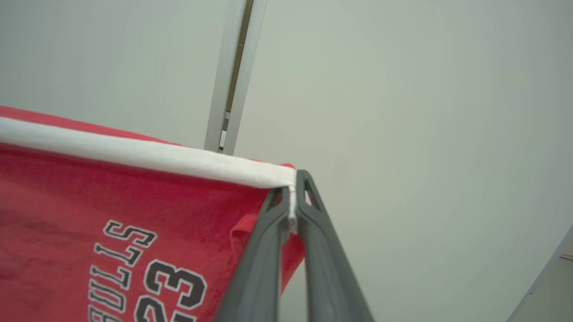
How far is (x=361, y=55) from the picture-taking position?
1.783ft

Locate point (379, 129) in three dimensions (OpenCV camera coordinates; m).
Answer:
(0.242, -0.083, 0.586)

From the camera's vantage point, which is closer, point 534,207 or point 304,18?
point 304,18

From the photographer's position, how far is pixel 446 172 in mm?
609

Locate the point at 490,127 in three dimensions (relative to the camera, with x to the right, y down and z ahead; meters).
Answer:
(0.536, -0.087, 0.575)

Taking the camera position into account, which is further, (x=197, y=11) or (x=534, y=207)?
(x=534, y=207)

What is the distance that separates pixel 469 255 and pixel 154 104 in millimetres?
1007

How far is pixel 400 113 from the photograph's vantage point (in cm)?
57.5

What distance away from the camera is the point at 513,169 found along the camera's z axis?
599 mm

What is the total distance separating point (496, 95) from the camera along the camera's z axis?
21.83 inches

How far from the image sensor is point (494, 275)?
68.1cm

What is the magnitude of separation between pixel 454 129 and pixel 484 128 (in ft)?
0.266

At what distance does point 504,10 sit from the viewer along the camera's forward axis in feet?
1.658

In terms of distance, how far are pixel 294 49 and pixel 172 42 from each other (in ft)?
0.986

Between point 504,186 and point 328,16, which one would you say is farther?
point 504,186

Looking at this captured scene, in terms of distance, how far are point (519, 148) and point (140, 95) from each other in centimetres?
102.3

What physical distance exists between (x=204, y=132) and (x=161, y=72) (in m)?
0.184

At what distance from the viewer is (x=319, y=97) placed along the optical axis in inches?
22.49

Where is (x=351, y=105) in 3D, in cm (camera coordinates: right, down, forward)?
(16.6, -14.1, 57.4)

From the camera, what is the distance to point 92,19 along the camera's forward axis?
53.4cm

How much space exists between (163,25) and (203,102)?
0.204 m
